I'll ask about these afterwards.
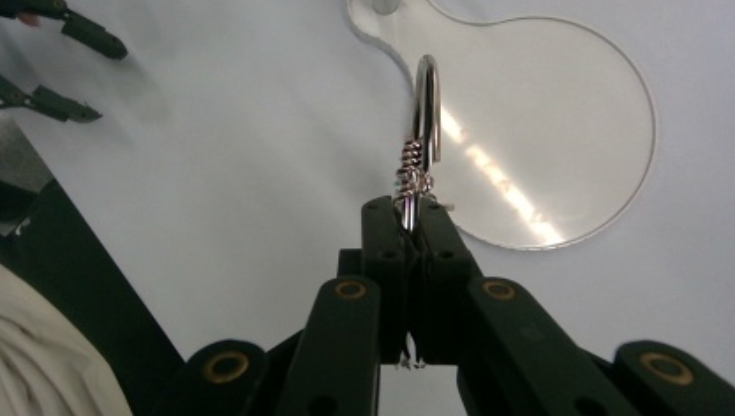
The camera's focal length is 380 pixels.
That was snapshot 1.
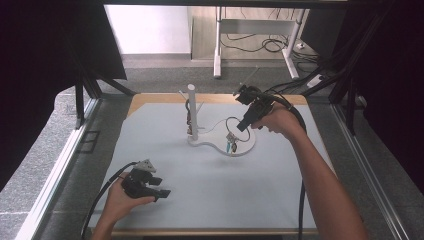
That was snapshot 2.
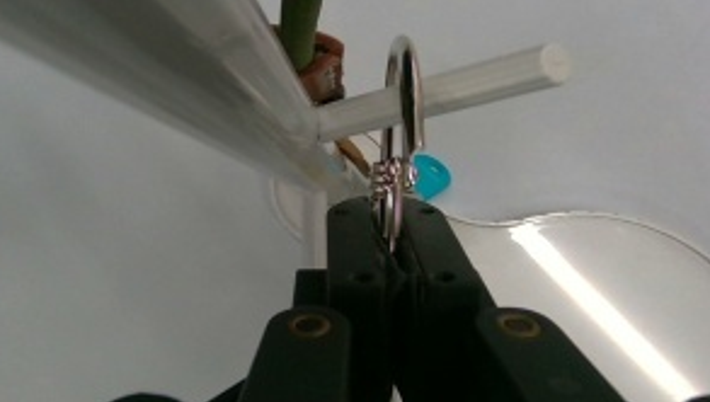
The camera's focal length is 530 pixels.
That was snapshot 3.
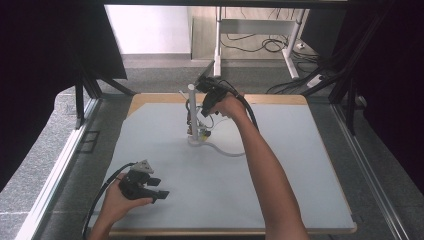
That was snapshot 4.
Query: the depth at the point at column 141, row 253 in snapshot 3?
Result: Roughly 257 mm.
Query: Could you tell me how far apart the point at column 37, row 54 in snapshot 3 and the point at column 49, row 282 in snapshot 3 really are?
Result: Roughly 118 mm.
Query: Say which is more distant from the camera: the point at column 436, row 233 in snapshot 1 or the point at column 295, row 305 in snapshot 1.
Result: The point at column 295, row 305 in snapshot 1.
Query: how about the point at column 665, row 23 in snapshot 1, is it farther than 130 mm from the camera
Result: Yes.
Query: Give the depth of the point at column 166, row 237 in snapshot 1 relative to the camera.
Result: Roughly 320 mm.
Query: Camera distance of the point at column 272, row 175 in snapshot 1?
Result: Roughly 309 mm.
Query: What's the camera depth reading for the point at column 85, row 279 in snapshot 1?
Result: Roughly 404 mm.
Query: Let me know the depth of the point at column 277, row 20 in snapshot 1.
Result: Roughly 309 mm.
